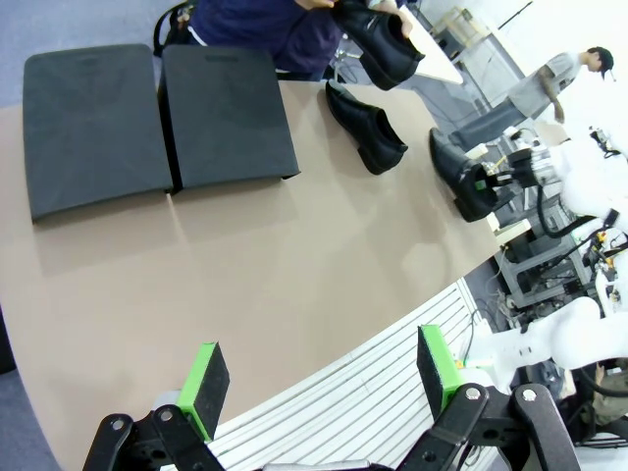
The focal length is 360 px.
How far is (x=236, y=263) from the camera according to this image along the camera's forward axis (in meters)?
0.56

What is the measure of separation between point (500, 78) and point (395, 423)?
13.737ft

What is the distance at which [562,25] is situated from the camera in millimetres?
2733

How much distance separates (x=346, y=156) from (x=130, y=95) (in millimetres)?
484

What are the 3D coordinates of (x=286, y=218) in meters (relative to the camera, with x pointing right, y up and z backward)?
(-0.054, 0.042, -0.642)

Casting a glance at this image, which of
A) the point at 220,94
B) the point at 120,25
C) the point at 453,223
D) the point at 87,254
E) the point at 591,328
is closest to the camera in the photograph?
the point at 87,254

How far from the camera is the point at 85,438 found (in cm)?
34.5

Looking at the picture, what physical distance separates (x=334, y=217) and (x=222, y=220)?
0.23m

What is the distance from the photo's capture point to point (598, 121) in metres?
2.80

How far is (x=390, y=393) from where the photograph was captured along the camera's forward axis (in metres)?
0.78

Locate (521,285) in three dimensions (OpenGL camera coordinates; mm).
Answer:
(1719, -365, -2622)

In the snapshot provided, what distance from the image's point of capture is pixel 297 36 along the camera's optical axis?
719 mm

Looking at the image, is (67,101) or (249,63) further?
(249,63)

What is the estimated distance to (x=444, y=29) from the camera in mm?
3745

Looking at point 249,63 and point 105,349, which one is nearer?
point 105,349

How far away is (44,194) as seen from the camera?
368 millimetres

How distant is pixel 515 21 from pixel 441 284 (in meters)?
4.15

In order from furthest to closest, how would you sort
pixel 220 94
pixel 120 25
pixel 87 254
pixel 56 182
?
pixel 120 25, pixel 220 94, pixel 87 254, pixel 56 182

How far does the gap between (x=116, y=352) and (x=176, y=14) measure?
1.92m

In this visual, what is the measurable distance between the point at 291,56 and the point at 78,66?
508 mm

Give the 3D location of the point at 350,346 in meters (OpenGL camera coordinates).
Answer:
(0.062, -0.188, -0.614)

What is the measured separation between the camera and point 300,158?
0.71m

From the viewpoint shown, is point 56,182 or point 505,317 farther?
point 505,317
